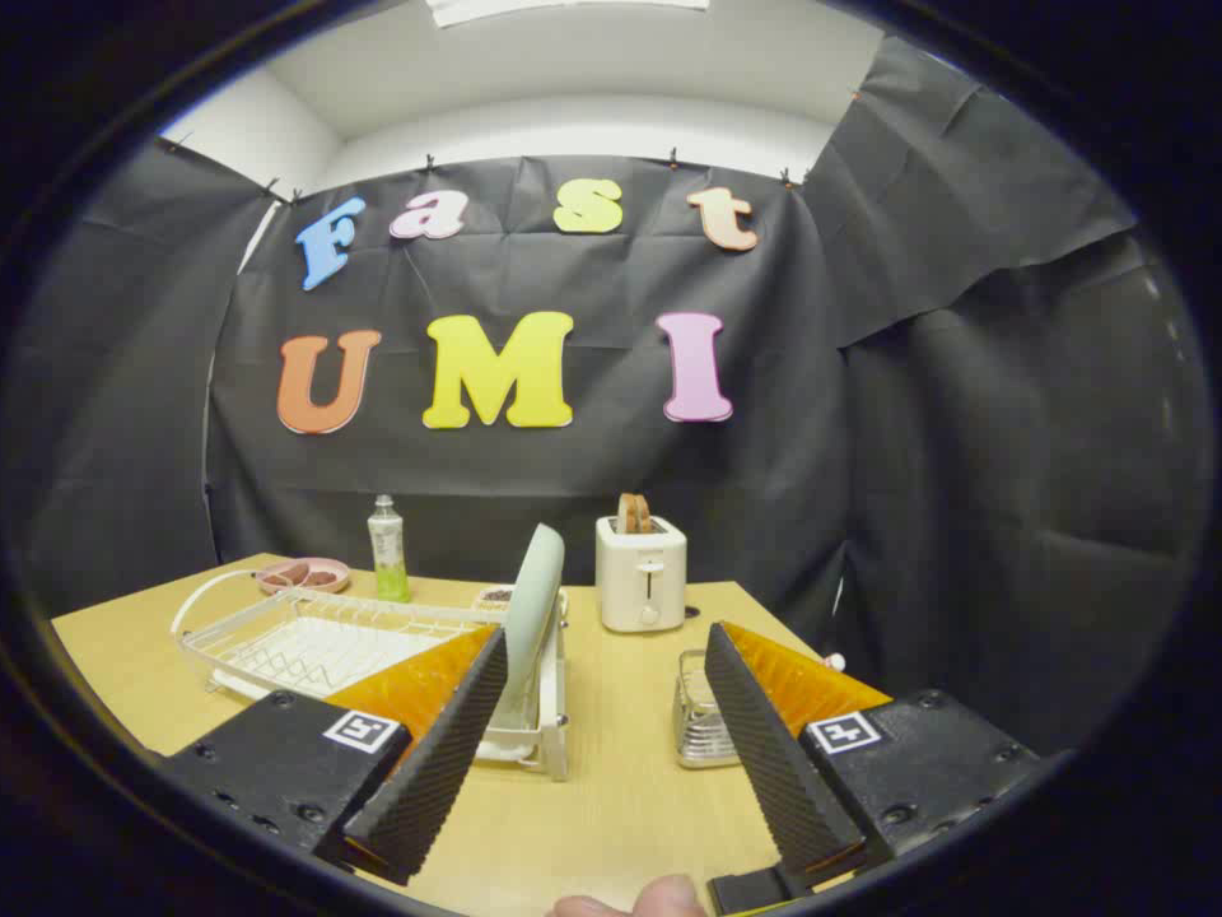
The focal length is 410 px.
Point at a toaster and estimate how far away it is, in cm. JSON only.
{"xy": [640, 573], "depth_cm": 54.5}
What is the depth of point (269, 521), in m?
0.789
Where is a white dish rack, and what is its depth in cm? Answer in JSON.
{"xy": [335, 643], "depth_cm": 37.9}
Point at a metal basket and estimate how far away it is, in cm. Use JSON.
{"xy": [698, 725], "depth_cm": 24.6}
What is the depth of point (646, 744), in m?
0.274
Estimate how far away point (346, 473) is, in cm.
84.7
